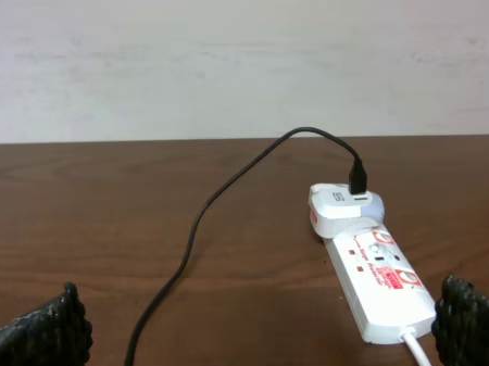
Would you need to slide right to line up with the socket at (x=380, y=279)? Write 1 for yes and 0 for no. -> 1
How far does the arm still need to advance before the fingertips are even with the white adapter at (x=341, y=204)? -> 9.1 in
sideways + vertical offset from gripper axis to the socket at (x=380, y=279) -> right by 4.1 in, down by 4.5 in
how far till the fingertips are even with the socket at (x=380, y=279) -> 6.5 in
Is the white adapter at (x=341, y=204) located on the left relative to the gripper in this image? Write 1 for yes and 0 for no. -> 0
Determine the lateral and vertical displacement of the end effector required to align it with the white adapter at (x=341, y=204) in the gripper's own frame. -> right by 3.2 in, down by 3.1 in
